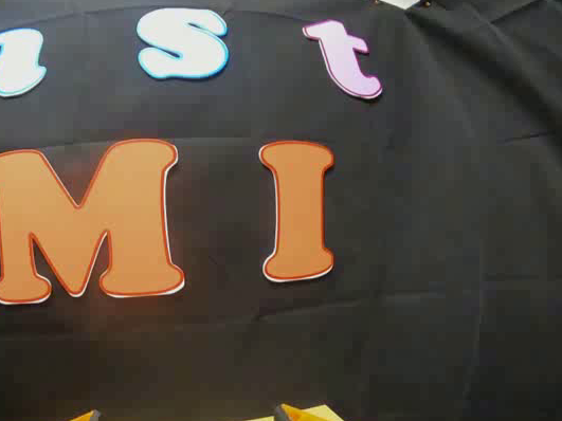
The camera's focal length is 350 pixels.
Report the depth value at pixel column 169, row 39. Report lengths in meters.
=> 0.627
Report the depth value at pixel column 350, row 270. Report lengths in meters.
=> 0.766
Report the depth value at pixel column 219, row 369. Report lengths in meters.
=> 0.634
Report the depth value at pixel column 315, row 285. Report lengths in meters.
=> 0.730
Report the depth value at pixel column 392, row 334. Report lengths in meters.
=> 0.811
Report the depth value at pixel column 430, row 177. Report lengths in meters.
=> 0.853
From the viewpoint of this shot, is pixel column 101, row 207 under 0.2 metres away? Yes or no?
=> no
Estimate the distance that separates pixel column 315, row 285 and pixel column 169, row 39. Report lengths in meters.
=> 0.689
